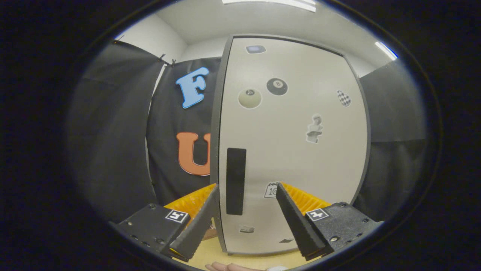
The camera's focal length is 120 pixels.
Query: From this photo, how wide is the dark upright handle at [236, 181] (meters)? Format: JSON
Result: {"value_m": 0.033}
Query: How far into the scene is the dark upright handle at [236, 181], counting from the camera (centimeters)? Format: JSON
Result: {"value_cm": 20.7}
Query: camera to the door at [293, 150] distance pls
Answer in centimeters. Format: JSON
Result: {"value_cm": 20.7}
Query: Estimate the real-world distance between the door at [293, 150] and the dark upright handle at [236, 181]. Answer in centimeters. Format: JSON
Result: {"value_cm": 11.9}
